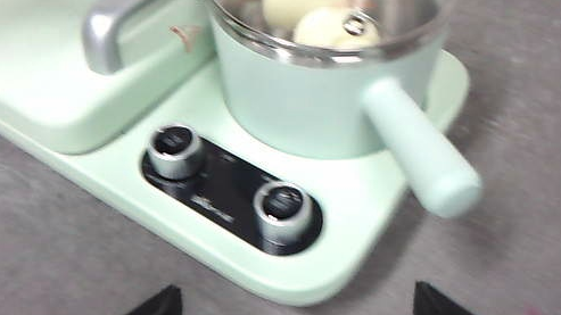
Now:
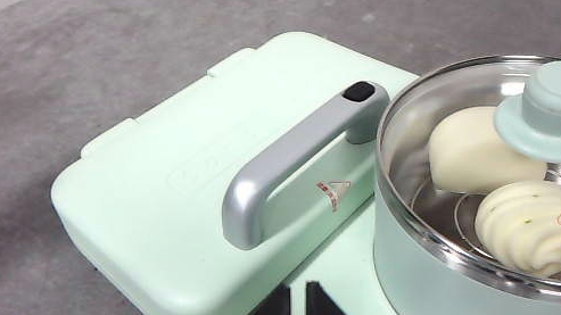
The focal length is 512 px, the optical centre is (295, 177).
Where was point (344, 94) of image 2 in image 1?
out of view
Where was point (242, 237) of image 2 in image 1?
[102, 63]
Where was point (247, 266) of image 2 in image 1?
[109, 89]
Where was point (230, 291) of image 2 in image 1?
[95, 108]
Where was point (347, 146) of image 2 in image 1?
out of view
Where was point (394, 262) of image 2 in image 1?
[229, 74]
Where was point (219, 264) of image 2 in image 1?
[84, 88]
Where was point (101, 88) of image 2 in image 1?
out of view
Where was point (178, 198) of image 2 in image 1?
[45, 44]
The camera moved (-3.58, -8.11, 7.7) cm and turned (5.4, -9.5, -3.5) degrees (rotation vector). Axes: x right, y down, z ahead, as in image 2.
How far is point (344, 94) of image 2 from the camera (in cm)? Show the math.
In image 1: out of view, so can't triangulate
Depth ≈ 32.1 cm
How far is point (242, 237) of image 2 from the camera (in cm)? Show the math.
In image 1: (102, 63)
Lens distortion: small
Corrected for the turn = (102, 63) rotated by (-5.4, 9.5, 3.5) degrees = (202, 108)
Disparity in y = 108 - 237 = -129 px
Pixels from centre = 108 - 177 = -69 px
Depth = (focal length · move down - pixels from centre · move ahead) / disparity = (512 · (-8.11) - (-69) · 7.7) / (-129) = (-4152.32 - (-531.3)) / (-129) = -3621.02 / (-129) = 28.1 cm
